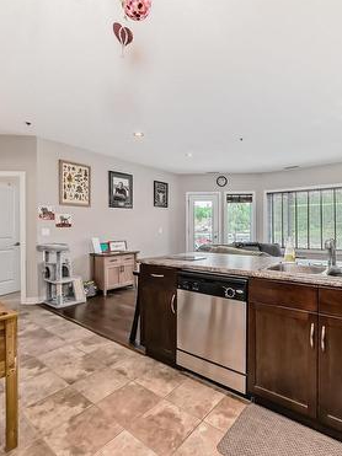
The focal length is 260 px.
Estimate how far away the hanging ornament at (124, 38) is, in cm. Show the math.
Endpoints: (112, 23), (125, 53)
Physical size ≈ 22.3 cm
Apparent size = √((125 - 112)² + (53 - 23)²) = 33 px
Distance from the camera = focal length · physical size / apparent size = 260 · 22.3 / 33 = 175.7 cm
